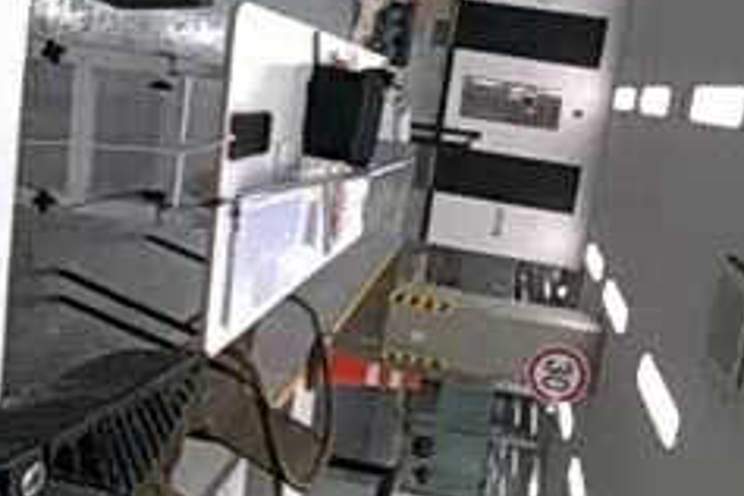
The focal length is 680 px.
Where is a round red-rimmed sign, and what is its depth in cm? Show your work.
Location: (557, 368)
Endpoints: (528, 375), (588, 375)
Apparent size = 588 − 528 = 60 px
True size ≈ 46.9 cm
Depth = focal length × true size ÷ apparent size = 680 × 46.9 ÷ 60 = 531.5 cm
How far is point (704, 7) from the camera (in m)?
5.74
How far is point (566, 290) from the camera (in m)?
9.27
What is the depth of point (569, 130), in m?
9.02
